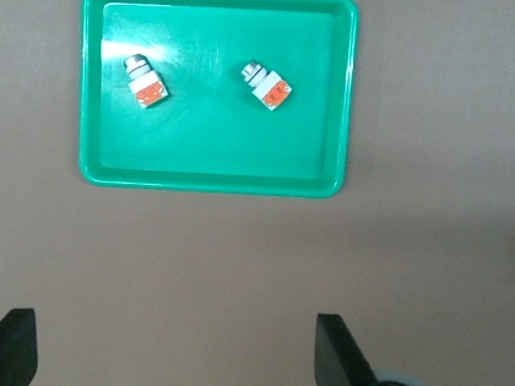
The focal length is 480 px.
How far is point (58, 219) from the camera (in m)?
0.643
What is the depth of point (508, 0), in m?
0.592
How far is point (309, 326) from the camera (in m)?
0.659
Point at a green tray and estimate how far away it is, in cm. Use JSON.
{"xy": [209, 139], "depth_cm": 62.3}
